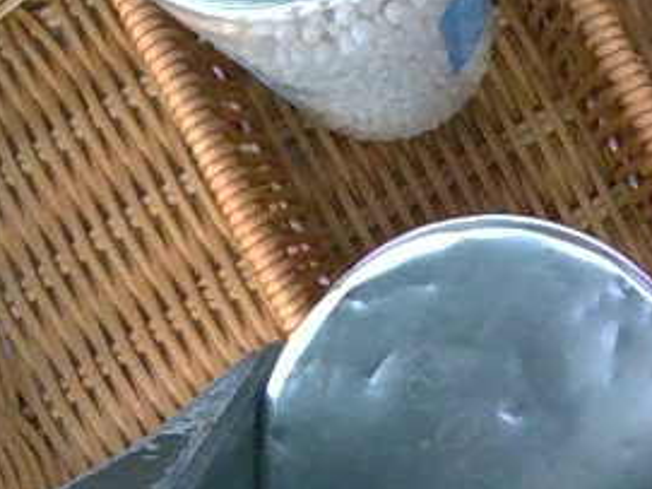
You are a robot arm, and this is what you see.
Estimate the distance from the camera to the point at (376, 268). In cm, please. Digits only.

11.9

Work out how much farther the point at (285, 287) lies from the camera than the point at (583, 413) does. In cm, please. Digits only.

11.5

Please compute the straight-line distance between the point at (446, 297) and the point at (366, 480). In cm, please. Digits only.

2.2

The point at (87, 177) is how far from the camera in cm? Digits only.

29.3

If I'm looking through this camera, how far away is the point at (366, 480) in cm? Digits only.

11.7

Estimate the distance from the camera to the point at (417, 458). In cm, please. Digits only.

11.6

